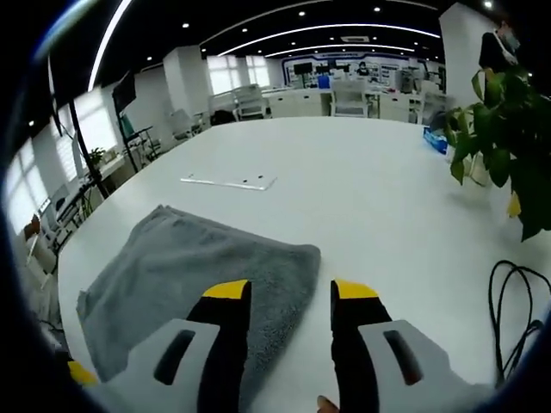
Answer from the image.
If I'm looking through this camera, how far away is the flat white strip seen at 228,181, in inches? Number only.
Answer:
15.7
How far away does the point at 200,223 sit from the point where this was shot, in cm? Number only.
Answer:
29.1
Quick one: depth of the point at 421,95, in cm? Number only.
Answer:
162.4
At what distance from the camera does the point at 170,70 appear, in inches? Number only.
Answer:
116.4
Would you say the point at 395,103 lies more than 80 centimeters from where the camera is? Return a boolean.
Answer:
True
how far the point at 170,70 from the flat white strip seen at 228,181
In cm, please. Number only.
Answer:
486.0
